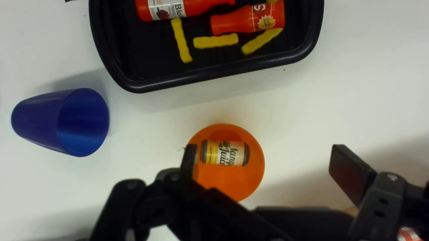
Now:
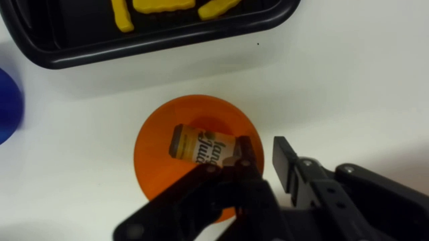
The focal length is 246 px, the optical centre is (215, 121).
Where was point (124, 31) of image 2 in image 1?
[185, 62]
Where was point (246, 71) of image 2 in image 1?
[275, 89]
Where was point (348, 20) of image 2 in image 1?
[349, 51]
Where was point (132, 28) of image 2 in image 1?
[191, 60]
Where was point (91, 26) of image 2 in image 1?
[160, 59]
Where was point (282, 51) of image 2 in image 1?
[301, 74]
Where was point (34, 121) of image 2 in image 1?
[118, 129]
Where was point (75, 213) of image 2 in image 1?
hidden
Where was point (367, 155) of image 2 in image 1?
[363, 147]
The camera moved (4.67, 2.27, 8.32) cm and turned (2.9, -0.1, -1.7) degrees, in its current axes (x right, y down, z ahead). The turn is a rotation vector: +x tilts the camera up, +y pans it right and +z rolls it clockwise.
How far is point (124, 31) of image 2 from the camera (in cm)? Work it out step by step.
Same point in image 1: (185, 62)
Lens distortion: small
Without the rotation = (185, 62) rotated by (-2.9, 0.1, 1.7) degrees = (187, 74)
Shift in x = 187 - 124 = 63 px
Pixels from centre = 187 - 215 = -28 px
Depth = (focal length × move right - pixels from centre × move ahead) / shift = (246 × 4.67 - (-28) × 8.32) / 63 = (1148.82 - (-232.96)) / 63 = 1381.78 / 63 = 21.9 cm
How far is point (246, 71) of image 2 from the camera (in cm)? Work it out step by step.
Same point in image 1: (275, 89)
Lens distortion: small
Without the rotation = (275, 89) rotated by (-2.9, 0.1, 1.7) degrees = (276, 103)
Shift in y = 103 - 71 = 32 px
Pixels from centre = 103 - 121 = -18 px
Depth = (focal length × move down - pixels from centre × move ahead) / shift = (246 × 2.27 - (-18) × 8.32) / 32 = (558.42 - (-149.76)) / 32 = 708.18 / 32 = 22.1 cm
